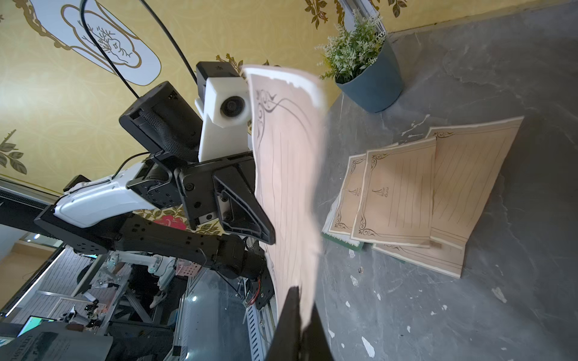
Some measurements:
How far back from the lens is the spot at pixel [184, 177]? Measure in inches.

7.2 in

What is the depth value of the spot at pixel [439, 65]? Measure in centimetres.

44.5 cm

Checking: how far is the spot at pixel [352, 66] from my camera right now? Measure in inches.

16.6 in

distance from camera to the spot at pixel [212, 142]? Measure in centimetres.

18.7 cm

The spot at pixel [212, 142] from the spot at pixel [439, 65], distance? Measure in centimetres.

51.3 cm

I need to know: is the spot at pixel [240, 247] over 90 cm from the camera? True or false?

false

